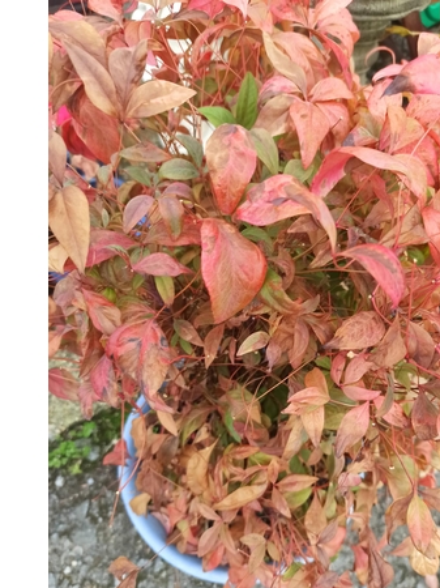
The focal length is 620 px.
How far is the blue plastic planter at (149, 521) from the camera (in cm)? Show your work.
Edges: (128, 416), (223, 584)
True span ≈ 29.0 cm
Span in pixels = √((223 - 128)² + (584 - 416)²) = 193 px
Distance = focal length · true span / span in pixels = 620 · 29.0 / 193 = 93.2 cm
